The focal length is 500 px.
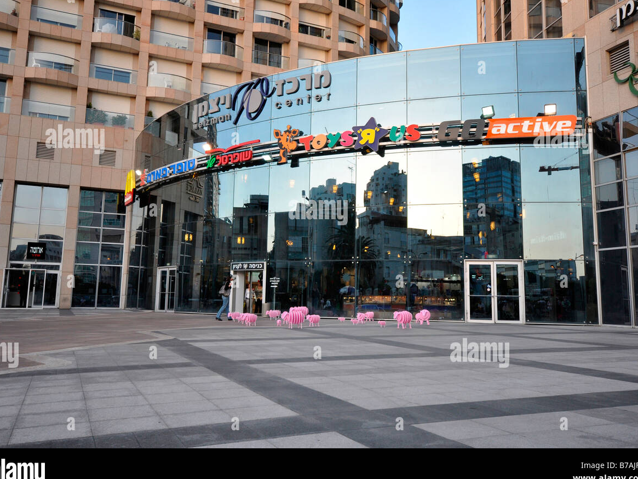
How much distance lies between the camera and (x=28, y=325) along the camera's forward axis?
1707 cm

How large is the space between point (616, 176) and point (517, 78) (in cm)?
575

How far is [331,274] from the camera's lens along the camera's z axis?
22920 mm

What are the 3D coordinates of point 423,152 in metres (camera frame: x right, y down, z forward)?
(4.68, -3.93, 22.29)

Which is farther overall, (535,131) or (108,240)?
(108,240)

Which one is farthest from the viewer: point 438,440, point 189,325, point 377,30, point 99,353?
point 377,30

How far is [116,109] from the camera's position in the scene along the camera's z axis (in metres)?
33.0

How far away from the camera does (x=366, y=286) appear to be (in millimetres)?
22238

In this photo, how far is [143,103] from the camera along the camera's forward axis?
33.0 metres

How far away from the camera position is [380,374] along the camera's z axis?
316 inches

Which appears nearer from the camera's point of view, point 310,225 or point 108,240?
point 310,225

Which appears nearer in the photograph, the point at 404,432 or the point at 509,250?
the point at 404,432

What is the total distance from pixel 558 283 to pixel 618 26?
34.7 feet

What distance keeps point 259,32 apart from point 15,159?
1810 centimetres

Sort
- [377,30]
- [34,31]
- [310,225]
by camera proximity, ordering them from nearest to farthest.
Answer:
[310,225] < [34,31] < [377,30]

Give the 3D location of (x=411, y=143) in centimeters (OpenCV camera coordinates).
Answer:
(418, -432, 2237)

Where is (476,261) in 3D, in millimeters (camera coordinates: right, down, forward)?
(6638, 908, 20893)

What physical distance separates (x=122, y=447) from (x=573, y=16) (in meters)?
25.5

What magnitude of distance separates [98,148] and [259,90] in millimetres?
12389

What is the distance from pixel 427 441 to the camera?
4.43 m

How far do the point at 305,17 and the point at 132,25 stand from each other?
12.6 meters

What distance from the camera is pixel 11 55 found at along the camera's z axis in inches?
1202

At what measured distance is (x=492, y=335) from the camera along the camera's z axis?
15171 millimetres
